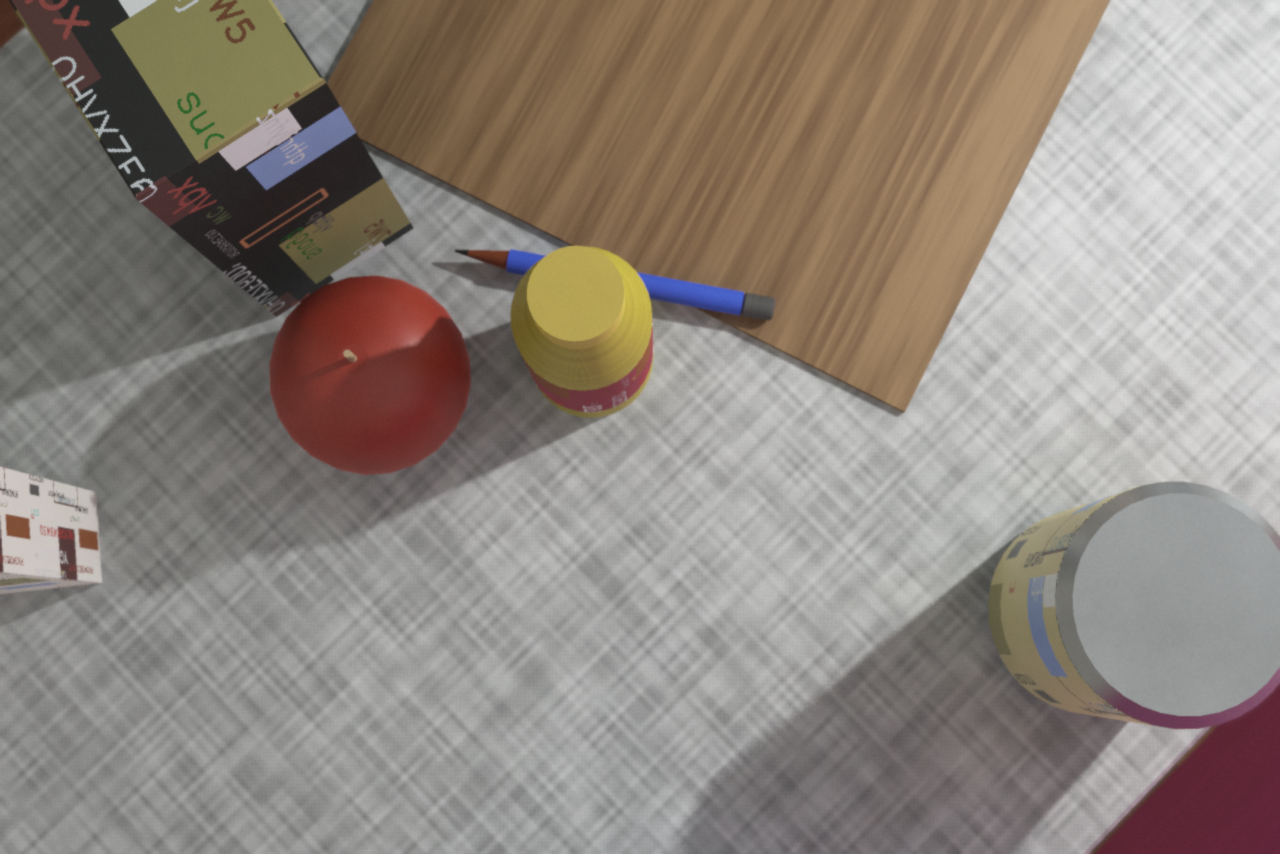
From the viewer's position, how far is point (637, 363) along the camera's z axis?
533 mm

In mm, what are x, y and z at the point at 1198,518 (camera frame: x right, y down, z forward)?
(167, 27, 479)

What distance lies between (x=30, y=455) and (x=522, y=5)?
252 millimetres

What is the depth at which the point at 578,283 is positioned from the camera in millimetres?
492

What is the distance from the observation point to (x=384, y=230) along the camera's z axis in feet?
1.933

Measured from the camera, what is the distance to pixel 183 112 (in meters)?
0.445

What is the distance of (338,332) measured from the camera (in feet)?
1.764

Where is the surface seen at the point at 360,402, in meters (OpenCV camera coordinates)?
(-0.093, -0.008, 0.535)

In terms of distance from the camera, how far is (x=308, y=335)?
54.1 centimetres

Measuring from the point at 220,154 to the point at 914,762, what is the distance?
0.321 metres

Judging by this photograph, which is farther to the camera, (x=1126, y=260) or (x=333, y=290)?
(x=1126, y=260)

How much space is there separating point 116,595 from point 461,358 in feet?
0.526

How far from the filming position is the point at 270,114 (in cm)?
44.6

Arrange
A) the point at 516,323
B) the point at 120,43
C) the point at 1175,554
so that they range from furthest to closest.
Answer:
the point at 516,323 → the point at 1175,554 → the point at 120,43

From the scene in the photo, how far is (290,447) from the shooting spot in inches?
23.52

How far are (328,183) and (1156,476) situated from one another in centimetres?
31.6

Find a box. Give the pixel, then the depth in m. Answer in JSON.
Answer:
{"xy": [224, 135], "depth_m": 0.444}

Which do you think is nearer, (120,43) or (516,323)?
(120,43)
